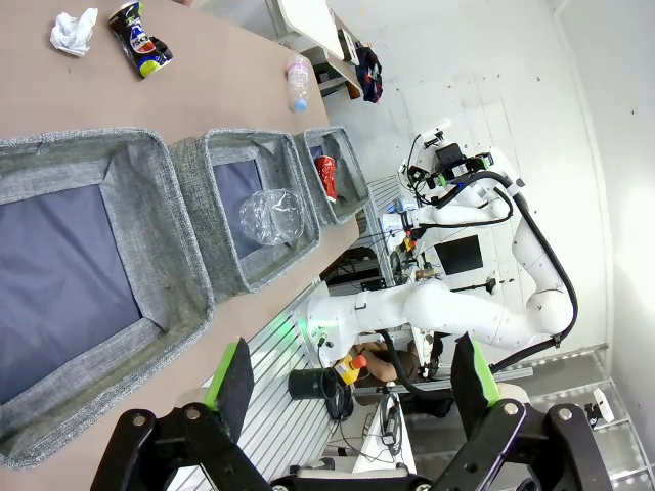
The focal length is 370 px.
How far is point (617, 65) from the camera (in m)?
1.95
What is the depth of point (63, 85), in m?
0.32
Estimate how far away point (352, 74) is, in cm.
234.0
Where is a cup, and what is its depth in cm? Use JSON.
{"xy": [271, 217], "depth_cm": 65.9}
